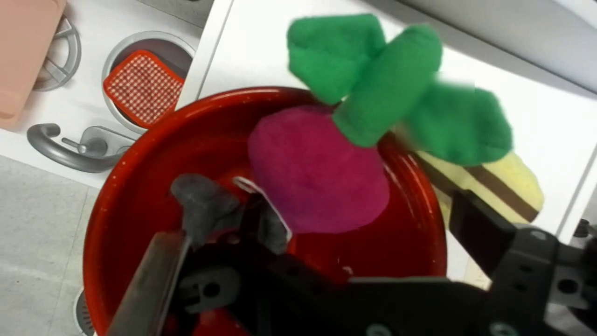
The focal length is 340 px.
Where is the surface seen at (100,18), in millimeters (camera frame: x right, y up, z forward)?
(-311, 235, 540)

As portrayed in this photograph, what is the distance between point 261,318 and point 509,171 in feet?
0.42

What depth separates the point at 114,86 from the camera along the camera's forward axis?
21.85 inches

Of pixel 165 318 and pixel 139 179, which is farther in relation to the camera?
pixel 139 179

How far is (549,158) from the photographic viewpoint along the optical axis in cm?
21.7

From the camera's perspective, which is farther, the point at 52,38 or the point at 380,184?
the point at 52,38

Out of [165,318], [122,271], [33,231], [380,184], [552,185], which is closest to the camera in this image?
[165,318]

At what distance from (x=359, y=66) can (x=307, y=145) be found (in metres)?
0.03

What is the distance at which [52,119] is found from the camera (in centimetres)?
55.0

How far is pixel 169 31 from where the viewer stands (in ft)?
1.82

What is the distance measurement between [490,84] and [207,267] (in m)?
0.20

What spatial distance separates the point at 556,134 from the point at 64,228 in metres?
1.22

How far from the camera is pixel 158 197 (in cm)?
16.3

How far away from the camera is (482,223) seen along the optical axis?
0.442 ft

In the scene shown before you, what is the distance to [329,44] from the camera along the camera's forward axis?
0.370 ft

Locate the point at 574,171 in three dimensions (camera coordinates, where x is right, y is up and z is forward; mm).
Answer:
(176, -2, 218)

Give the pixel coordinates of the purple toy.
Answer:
[321, 170]

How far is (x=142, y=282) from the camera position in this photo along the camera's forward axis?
92 millimetres

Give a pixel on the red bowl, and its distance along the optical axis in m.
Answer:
[135,196], 0.153 m
